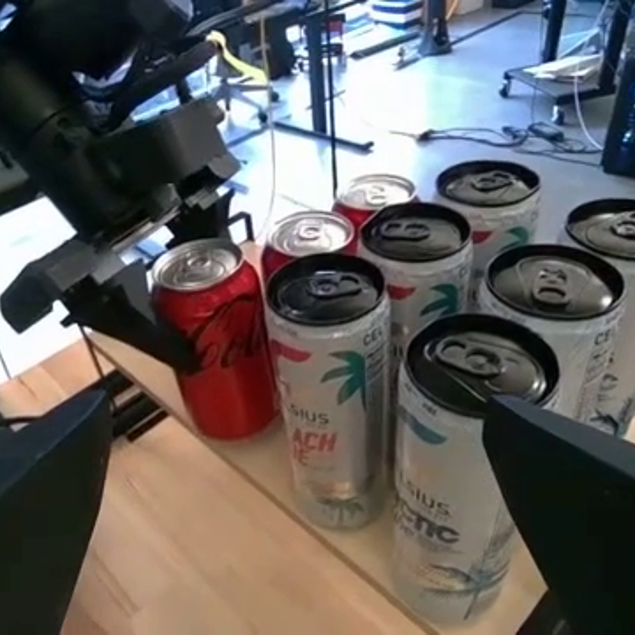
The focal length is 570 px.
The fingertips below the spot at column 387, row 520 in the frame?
No.
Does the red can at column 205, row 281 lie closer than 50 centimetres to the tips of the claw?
Yes.
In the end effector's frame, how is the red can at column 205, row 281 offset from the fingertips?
4.1 centimetres left, 4.0 centimetres down, 21.8 centimetres forward.
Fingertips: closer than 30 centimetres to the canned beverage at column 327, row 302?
Yes.
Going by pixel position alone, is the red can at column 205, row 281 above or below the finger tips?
Above.
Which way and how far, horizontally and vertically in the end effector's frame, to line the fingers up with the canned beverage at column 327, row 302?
1.9 centimetres right, 2.7 centimetres down.
